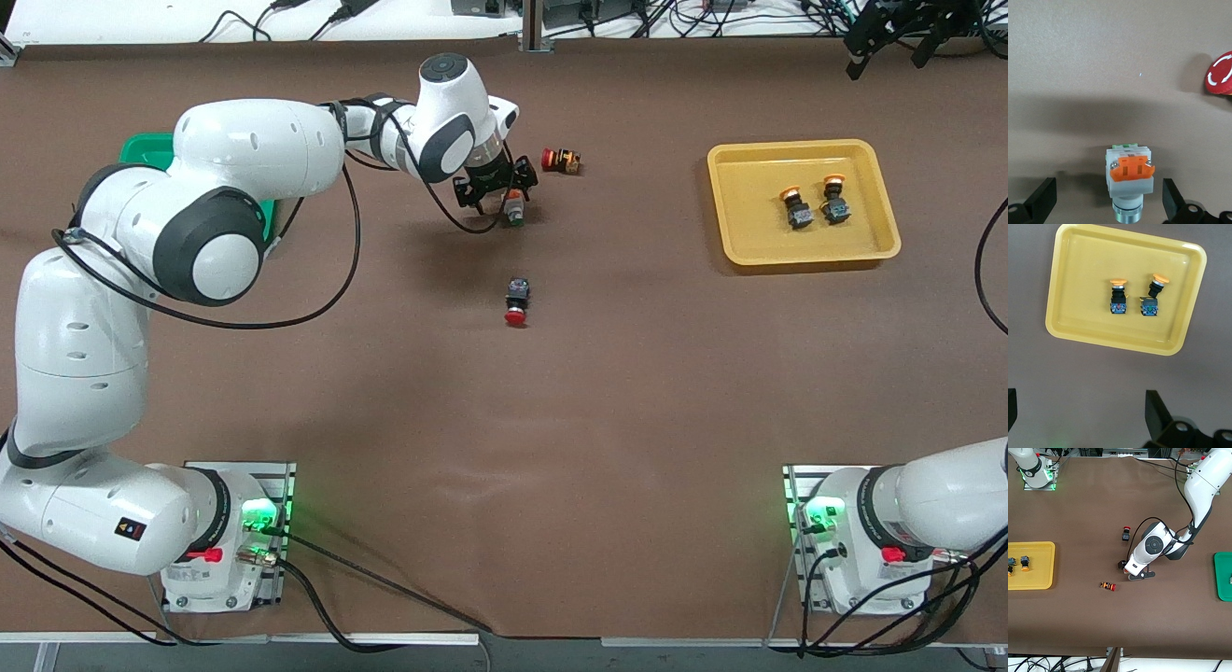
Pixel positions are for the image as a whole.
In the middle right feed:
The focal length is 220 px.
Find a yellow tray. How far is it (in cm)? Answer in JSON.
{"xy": [1080, 280], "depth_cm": 51.8}
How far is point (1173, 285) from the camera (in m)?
0.517
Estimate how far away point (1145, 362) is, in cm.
56.5
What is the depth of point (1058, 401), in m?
0.599
